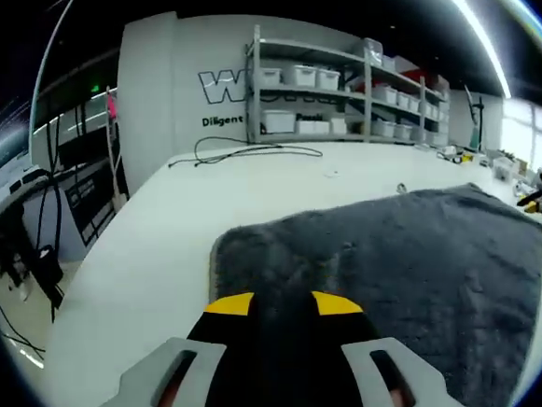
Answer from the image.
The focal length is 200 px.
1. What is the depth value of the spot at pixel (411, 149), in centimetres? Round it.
Approximately 98 cm.
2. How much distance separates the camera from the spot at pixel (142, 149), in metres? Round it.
I'd estimate 2.04 m.
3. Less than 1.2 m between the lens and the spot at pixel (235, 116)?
no
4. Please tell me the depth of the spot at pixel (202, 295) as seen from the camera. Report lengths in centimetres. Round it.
The depth is 14 cm.
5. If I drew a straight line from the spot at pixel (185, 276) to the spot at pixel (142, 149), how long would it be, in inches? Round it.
Around 100 in, point to point.
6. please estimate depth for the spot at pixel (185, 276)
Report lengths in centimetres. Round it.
16 cm.
